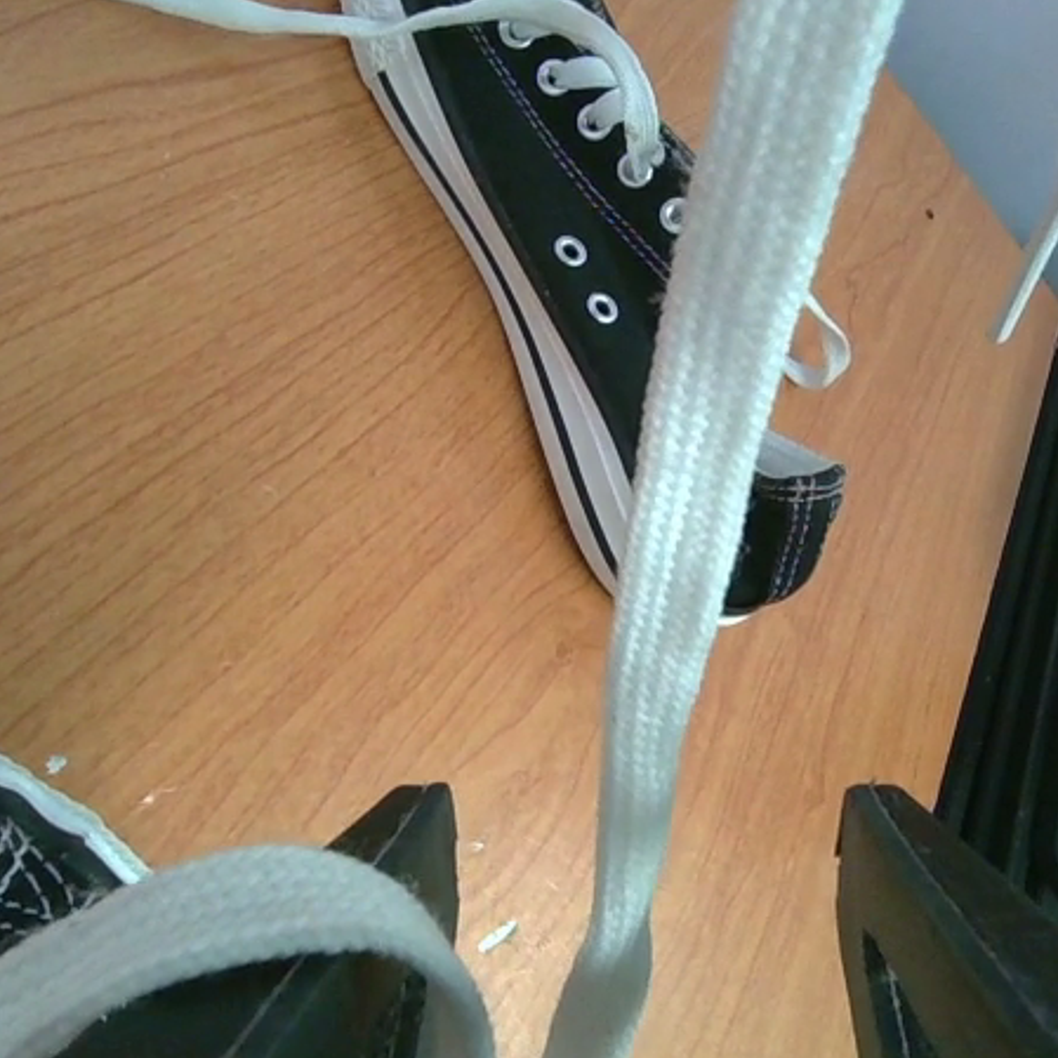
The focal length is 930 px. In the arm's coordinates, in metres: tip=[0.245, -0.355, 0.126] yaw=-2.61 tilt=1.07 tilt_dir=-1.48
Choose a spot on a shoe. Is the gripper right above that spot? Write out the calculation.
Shoe: at (514, 123)
Where the gripper would land: (650, 843)
Gap right in the image ≈ 0.015 m, ignoring height (the point only appears left of the landing spot because of the viewpoint)
Gap up in the image ≈ 0.194 m
Image right, in the arm's axes = (cos(yaw), sin(yaw)) = (cos(-2.61), sin(-2.61)) = (-0.862, -0.507)
Image up, in the arm's axes = (-sin(yaw), cos(yaw)) = (0.507, -0.862)
Move = gap right × image right + gap up × image up = 0.015 × (-0.862, -0.507) + 0.194 × (0.507, -0.862) = (0.085, -0.175) m
New position = tip + move = (0.245, -0.355) + (0.085, -0.175) = (0.330, -0.530) m
Length of the move = √(0.085² + (-0.175)²) = 0.195 m
Lined up (within 0.02 m)? 0.195 ≥ 0.02, so no
